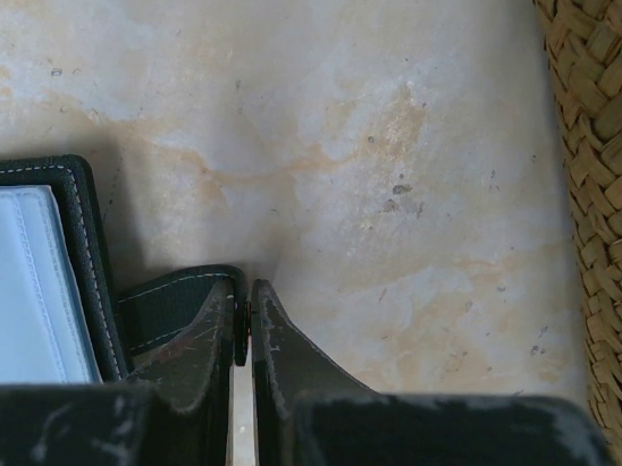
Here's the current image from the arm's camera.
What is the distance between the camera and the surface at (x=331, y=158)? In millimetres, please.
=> 137
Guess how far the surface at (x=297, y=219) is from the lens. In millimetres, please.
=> 144
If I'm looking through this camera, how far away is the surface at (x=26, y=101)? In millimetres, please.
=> 124
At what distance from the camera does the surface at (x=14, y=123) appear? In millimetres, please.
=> 126
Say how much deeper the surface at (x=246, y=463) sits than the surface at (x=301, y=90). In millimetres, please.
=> 46
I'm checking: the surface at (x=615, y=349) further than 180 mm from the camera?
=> no
